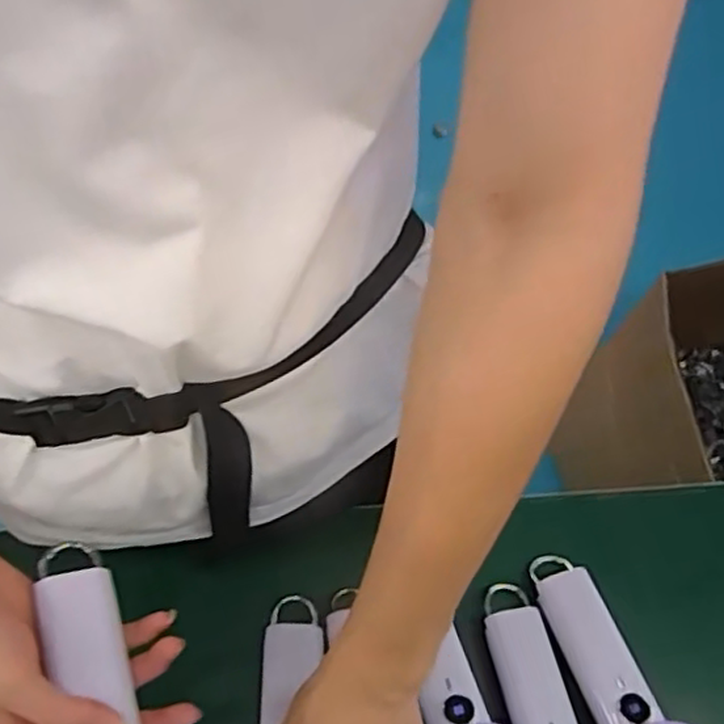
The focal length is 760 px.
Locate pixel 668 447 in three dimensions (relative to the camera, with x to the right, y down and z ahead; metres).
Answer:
(0.384, 0.114, 0.987)

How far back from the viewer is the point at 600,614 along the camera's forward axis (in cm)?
53.8

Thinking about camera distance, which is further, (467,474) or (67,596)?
(67,596)

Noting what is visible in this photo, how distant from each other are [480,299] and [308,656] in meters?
0.312

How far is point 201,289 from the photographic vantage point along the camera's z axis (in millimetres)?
293

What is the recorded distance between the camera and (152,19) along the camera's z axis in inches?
8.89

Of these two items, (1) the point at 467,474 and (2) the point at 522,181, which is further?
(1) the point at 467,474

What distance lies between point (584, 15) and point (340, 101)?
0.083 m

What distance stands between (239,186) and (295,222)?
30mm

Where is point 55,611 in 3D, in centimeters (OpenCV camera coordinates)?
(-16.3, 13.3, 38.0)

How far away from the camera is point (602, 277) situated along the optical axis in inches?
11.75

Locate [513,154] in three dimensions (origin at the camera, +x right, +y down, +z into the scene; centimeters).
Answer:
(5.1, -6.9, 27.8)

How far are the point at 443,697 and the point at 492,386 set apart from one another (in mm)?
270

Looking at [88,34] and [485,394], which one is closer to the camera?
[88,34]

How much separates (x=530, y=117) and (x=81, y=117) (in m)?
0.144

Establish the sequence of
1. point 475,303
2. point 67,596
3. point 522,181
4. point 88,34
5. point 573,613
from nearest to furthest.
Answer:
point 88,34
point 522,181
point 475,303
point 67,596
point 573,613

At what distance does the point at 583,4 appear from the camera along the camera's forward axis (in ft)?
0.797

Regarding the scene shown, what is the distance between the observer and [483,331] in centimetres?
31.2

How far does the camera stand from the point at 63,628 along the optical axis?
0.376 m

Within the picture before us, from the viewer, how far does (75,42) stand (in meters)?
0.221

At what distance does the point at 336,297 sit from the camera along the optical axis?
0.353 metres

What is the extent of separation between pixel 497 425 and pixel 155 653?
0.220 m

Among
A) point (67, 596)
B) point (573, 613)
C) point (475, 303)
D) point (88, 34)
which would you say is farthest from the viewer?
point (573, 613)
